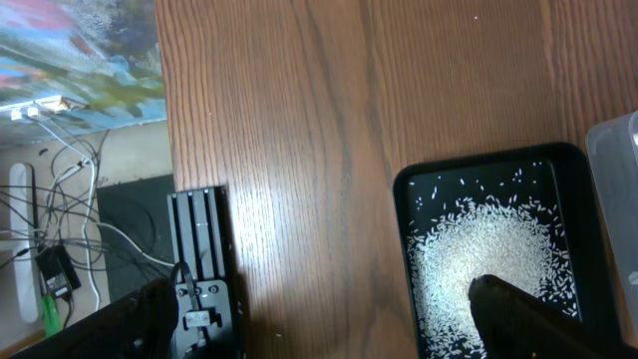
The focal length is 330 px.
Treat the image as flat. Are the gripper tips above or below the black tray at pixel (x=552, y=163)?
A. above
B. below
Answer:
B
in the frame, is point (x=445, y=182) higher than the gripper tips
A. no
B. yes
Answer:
B
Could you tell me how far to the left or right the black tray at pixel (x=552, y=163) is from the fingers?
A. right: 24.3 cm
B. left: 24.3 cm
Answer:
A
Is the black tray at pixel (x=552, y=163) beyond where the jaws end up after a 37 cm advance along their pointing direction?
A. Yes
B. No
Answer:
B
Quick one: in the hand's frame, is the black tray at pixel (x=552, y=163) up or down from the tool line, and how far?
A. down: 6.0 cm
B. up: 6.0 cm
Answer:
A
